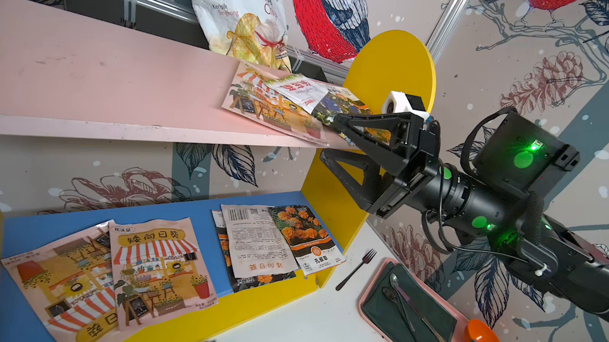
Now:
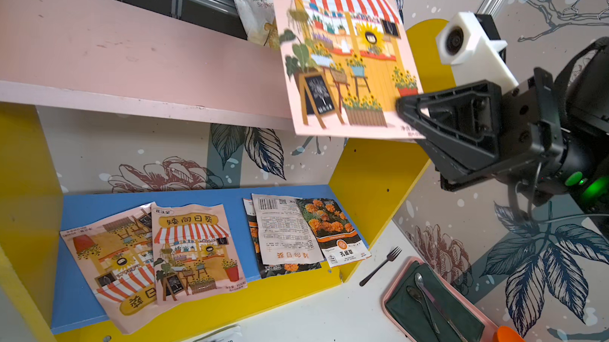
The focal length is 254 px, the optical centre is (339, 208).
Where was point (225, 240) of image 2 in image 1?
[193, 256]
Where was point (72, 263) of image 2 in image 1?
[16, 293]
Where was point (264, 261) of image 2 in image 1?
[236, 274]
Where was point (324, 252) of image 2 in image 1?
[298, 260]
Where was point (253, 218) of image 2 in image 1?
[223, 230]
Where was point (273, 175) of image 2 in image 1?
[245, 182]
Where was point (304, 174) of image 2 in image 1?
[276, 180]
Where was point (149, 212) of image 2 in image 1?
[107, 231]
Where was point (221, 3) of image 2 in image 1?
[179, 10]
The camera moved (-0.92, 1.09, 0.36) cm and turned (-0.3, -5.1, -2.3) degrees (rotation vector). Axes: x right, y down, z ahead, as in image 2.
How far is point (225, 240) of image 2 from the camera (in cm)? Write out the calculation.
Same point in image 1: (193, 256)
Lens distortion: small
Corrected for the turn = (193, 256) rotated by (0.3, 5.1, 2.3) degrees = (220, 247)
Parallax in y = 247 - 240 = 7 px, too small to triangulate
Depth ≈ 42.8 cm
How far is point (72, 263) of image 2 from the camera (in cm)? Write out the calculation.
Same point in image 1: (16, 293)
Lens distortion: small
Corrected for the turn = (16, 293) rotated by (0.3, 5.1, 2.3) degrees = (67, 272)
Parallax in y = 272 - 263 = 9 px, too small to triangulate
Depth ≈ 31.9 cm
